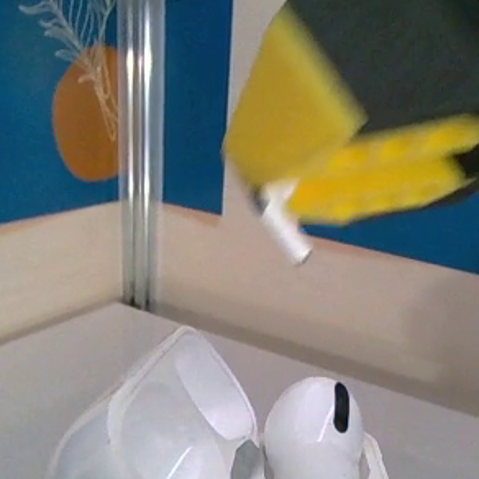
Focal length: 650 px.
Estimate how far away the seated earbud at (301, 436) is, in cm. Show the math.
Physical span ≈ 1.3 cm
Endpoints: (264, 436), (363, 436)
Apparent span = 363 − 264 = 99 px
Depth = focal length × physical span ÷ apparent span = 650 × 1.3 ÷ 99 = 8.5 cm
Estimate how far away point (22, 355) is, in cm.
69.6
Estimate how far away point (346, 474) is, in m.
0.078
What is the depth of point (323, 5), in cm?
14.3
